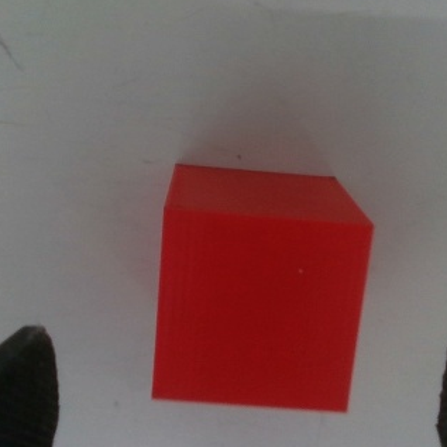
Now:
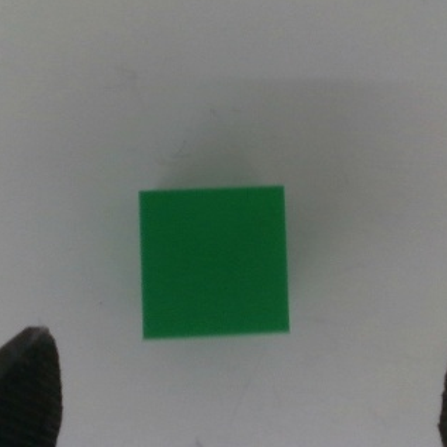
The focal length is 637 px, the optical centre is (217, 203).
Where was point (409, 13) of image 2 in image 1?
out of view
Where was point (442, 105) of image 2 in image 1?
out of view
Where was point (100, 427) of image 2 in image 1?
out of view
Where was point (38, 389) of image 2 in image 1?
on the gripper
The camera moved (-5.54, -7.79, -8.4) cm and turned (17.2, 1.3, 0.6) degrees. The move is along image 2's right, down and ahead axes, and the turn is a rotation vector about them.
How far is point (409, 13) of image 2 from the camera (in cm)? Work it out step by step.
Match in image 1: out of view, so can't triangulate
Depth by eye ~ 28.2 cm
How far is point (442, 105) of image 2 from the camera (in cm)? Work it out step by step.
Match in image 1: out of view, so can't triangulate
Depth by eye ~ 28.2 cm
